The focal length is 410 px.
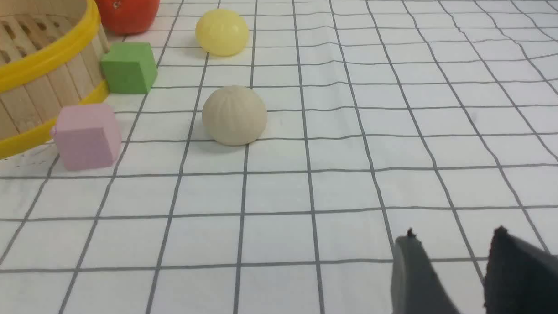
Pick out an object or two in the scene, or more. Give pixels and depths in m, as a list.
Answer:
- red tomato [125, 10]: 0.448 m
- green cube [128, 67]: 0.374 m
- cream-beige bun [235, 115]: 0.315 m
- pink cube [88, 135]: 0.297 m
- pale yellow bun [222, 31]: 0.423 m

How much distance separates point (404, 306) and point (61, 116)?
294 mm

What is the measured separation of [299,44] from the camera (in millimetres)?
463

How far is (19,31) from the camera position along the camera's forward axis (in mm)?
434

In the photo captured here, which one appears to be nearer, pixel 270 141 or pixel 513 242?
pixel 513 242

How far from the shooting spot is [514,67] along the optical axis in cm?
41.5

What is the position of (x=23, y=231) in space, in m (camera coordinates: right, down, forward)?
(-0.166, 0.048, 0.275)

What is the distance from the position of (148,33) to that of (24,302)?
335 mm

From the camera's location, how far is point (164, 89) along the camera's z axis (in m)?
0.40

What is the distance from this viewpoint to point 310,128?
34.9 cm

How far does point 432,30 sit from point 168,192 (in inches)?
14.11

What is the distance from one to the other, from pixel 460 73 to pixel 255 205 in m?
0.26

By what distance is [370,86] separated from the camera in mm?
395

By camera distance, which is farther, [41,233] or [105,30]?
[105,30]

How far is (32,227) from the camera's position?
0.28 meters

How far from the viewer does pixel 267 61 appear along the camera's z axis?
1.431 feet

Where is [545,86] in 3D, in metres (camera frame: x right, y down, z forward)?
(0.252, -0.066, 0.387)

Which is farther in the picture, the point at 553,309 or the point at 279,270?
the point at 279,270
